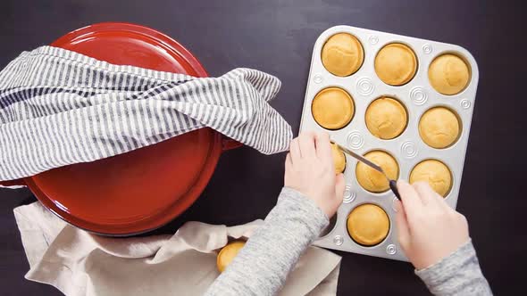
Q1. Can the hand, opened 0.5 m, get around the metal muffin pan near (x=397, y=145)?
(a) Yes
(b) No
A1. (a)

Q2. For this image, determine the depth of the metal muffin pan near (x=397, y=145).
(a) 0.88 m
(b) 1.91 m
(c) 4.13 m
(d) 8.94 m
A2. (a)

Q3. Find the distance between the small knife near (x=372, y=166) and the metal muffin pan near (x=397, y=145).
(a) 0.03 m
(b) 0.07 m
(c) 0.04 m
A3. (b)

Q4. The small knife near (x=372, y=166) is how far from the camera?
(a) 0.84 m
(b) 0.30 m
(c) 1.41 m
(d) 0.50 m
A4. (a)

